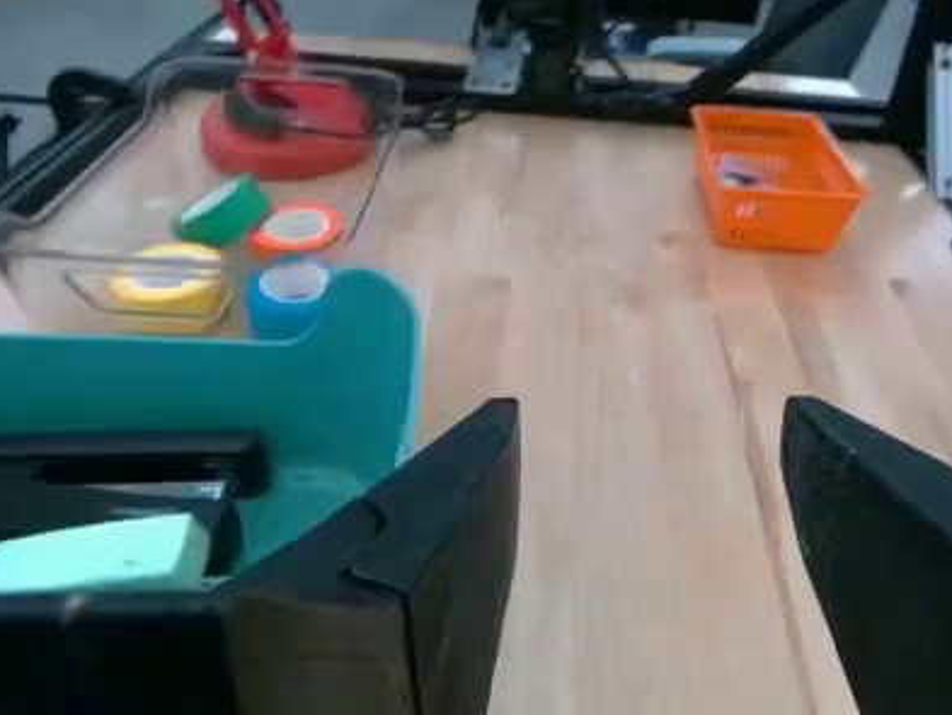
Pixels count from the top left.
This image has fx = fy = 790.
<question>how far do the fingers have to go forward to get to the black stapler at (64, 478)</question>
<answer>19.7 cm</answer>
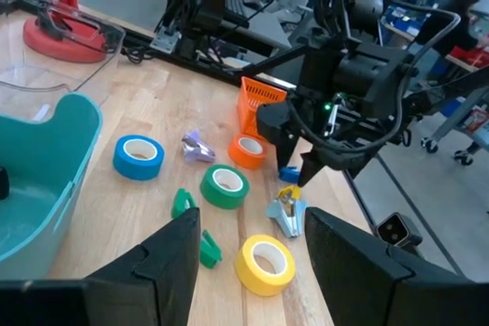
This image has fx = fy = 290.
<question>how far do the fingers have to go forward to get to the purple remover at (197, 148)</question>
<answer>31.8 cm</answer>
